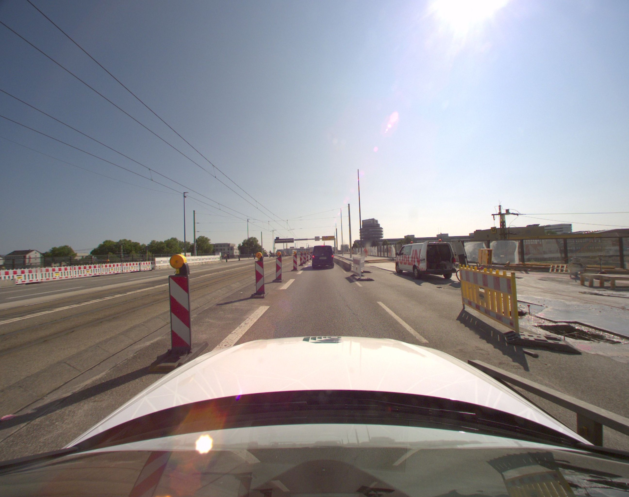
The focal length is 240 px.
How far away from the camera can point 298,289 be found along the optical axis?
30.4 feet

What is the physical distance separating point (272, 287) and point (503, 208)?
1177 inches

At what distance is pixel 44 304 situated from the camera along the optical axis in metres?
7.23

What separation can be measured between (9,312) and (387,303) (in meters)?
10.4

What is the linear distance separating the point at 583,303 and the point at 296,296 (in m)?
8.42

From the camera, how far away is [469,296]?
18.1 ft

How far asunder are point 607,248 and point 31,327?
23.0 m

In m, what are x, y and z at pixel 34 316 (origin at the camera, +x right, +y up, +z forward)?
(-6.73, -1.62, 5.58)

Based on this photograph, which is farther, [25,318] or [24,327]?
[25,318]

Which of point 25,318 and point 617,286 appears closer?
point 25,318

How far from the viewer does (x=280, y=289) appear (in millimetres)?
9301

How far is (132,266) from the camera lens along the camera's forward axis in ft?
80.4

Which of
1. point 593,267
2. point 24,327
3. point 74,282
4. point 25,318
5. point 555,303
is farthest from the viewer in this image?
point 74,282

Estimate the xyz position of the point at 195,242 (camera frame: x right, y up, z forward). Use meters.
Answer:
(-22.60, 0.90, 43.28)

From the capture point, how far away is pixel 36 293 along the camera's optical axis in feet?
36.7

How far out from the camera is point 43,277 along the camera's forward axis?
1673 centimetres

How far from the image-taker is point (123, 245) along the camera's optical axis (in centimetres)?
5527

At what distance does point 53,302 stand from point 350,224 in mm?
38362

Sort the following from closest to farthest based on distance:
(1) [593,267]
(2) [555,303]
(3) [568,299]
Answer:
(2) [555,303]
(3) [568,299]
(1) [593,267]

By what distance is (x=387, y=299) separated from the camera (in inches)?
284

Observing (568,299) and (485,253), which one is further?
(485,253)

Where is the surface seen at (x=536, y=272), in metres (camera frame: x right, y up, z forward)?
(13.06, -1.50, 14.13)

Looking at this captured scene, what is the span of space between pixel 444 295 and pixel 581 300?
394cm
